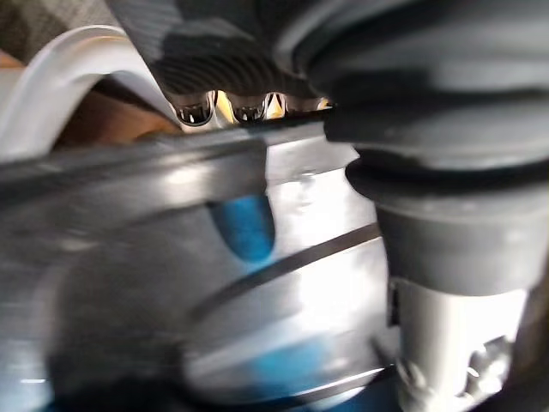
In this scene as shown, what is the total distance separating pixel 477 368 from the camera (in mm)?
69

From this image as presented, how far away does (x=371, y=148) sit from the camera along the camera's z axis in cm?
7.2

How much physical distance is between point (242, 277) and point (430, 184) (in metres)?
0.09

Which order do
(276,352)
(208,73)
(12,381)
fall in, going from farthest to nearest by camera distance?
1. (276,352)
2. (12,381)
3. (208,73)

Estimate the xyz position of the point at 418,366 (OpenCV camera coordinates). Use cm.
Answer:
(4.3, 4.8, 8.2)

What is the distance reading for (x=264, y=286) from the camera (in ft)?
0.43

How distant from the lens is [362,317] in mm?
169

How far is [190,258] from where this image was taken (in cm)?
11.5

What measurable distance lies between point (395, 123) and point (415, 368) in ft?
0.25

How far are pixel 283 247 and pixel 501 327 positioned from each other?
0.280 ft

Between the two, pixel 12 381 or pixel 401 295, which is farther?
pixel 12 381

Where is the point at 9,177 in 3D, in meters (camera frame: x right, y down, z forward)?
(-0.098, -0.013, 0.092)

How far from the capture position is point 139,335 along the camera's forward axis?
0.12 m

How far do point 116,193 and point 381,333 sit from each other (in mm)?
174

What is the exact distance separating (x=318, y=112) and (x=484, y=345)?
81mm

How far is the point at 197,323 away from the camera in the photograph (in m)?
0.13

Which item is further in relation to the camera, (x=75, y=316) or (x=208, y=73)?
(x=75, y=316)

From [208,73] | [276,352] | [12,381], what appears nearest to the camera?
[208,73]

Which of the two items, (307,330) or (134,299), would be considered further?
(307,330)

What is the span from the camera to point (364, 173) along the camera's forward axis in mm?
85

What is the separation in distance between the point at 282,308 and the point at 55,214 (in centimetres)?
10.7

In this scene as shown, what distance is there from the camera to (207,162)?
0.291 feet

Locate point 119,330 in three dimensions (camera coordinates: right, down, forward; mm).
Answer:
(-74, 52, 117)
